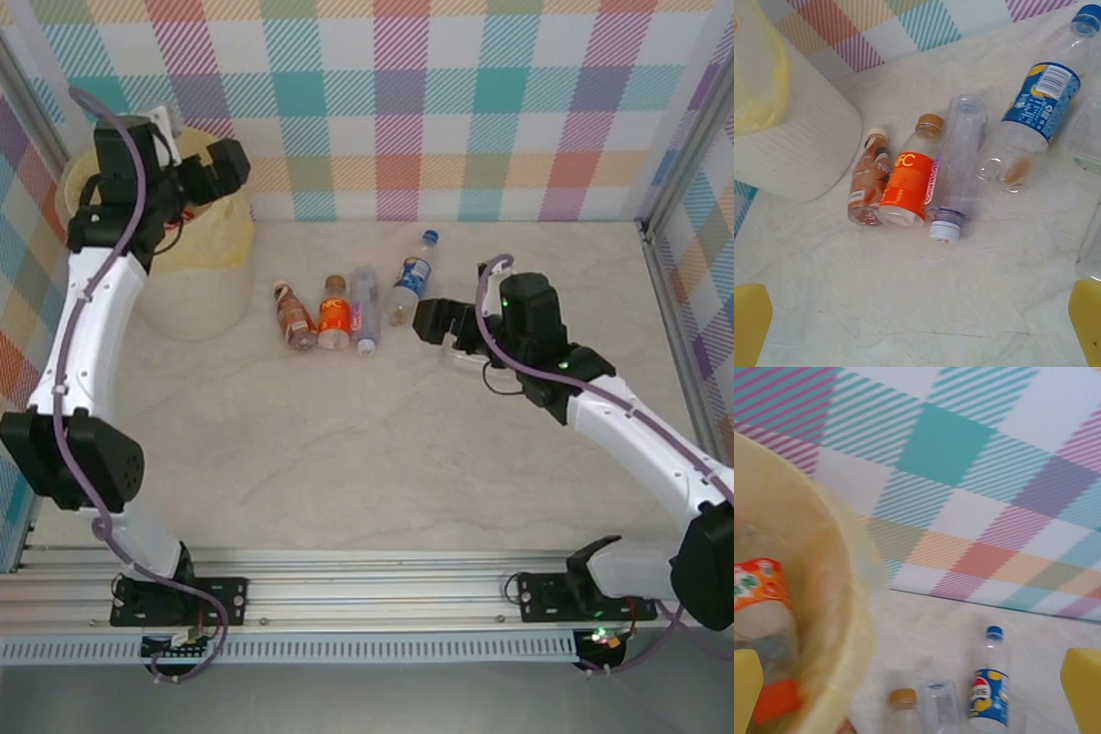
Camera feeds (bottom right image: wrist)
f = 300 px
- left or right of the gripper, the orange-label bottle seen at (749, 588)? Return JSON.
- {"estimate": "left"}
- Would the hand remain short of the orange-label bottle seen at (749, 588) following a 21 centimetres forward move along its axis? Return JSON.
- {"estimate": false}
